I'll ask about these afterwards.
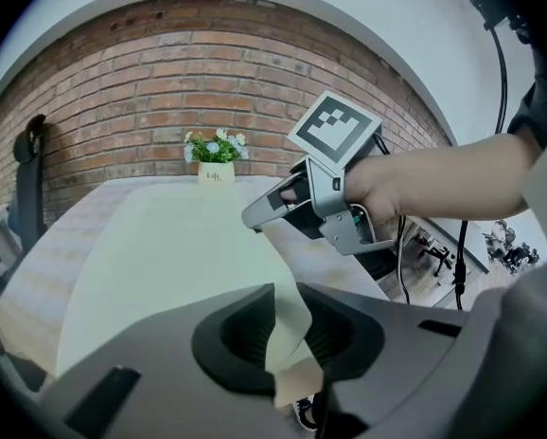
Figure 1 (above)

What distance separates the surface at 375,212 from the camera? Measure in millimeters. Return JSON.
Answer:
{"answer_mm": 124}
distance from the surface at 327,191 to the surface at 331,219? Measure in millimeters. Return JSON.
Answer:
{"answer_mm": 35}
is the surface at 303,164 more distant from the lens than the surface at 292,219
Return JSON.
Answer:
{"answer": false}
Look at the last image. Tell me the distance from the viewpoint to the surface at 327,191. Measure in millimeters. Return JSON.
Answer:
{"answer_mm": 119}
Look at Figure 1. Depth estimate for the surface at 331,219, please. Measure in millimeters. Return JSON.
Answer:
{"answer_mm": 140}
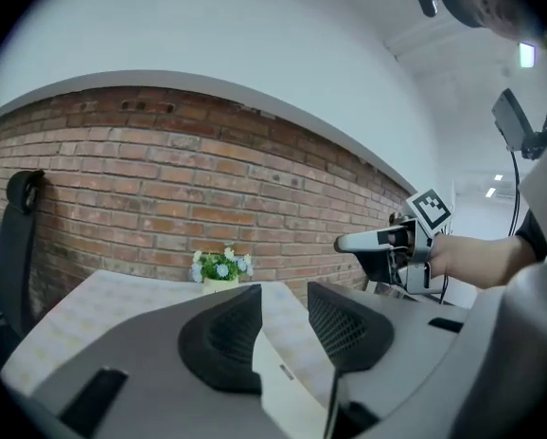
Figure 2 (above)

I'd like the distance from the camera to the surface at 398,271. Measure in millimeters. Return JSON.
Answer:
{"answer_mm": 164}
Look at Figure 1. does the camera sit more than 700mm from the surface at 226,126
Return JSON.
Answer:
{"answer": false}
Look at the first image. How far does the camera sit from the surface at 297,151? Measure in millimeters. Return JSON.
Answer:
{"answer_mm": 565}
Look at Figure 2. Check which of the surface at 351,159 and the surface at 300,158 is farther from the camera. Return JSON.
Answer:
{"answer": "surface at 351,159"}
